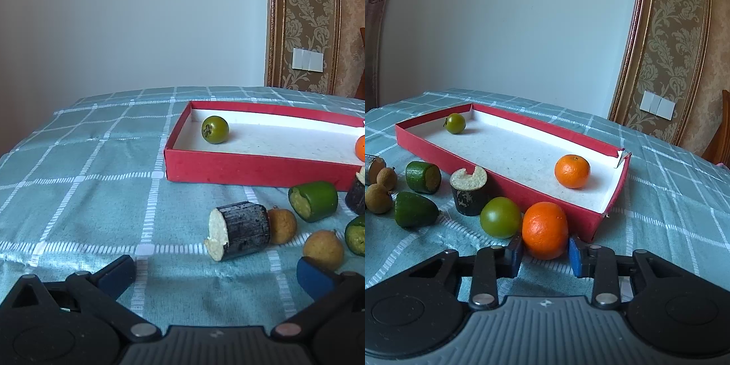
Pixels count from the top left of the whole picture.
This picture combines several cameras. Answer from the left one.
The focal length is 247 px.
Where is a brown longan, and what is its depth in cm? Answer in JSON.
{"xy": [324, 249], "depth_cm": 14.2}
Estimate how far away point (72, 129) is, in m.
0.377
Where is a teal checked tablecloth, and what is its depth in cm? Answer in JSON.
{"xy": [75, 188], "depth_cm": 22.8}
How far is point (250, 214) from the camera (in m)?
0.154
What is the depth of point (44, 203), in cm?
20.5
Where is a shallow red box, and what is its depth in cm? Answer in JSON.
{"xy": [257, 170], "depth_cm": 22.1}
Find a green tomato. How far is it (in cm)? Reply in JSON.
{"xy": [215, 130], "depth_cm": 28.8}
